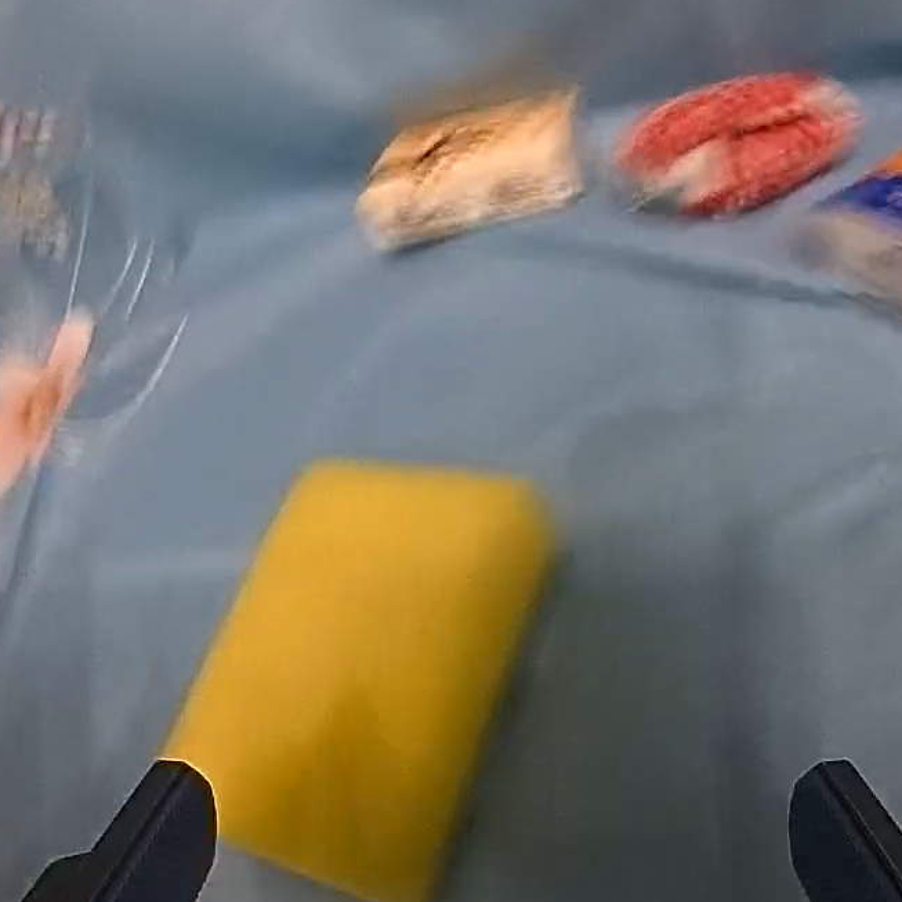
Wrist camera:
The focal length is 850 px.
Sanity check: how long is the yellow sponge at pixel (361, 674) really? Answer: Around 8.9 centimetres
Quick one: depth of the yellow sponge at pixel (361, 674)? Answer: Around 16.2 centimetres
